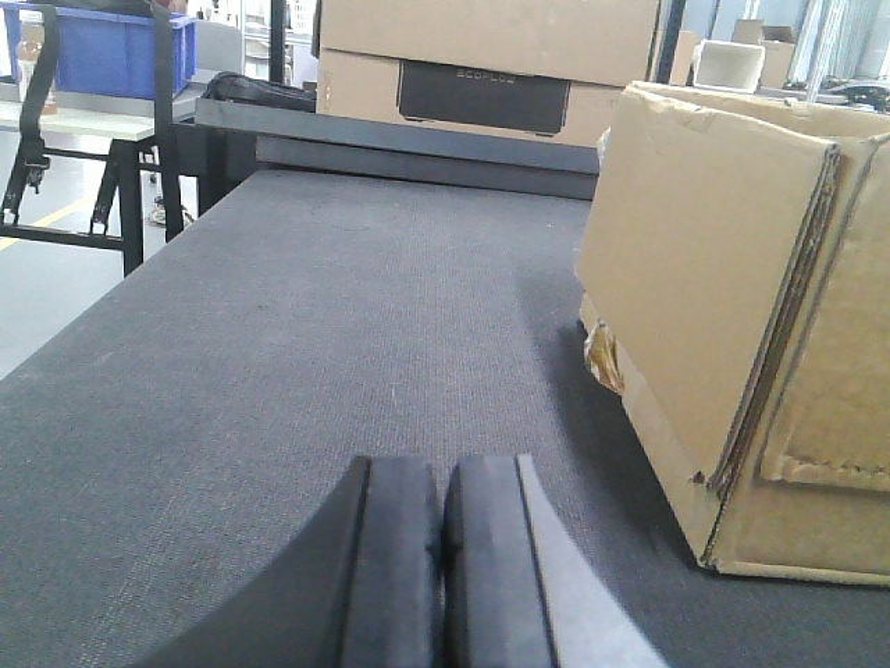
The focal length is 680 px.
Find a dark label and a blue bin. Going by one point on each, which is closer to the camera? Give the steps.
Dark label: pixel (483, 99), depth ≈ 96.6 cm
Blue bin: pixel (103, 48), depth ≈ 131.4 cm
Depths: 96.6 < 131.4
Closer: dark label
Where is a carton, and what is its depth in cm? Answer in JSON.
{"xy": [697, 251], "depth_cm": 34.6}
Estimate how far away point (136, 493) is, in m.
0.33
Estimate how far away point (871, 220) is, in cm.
25.0
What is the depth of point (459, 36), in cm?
93.1
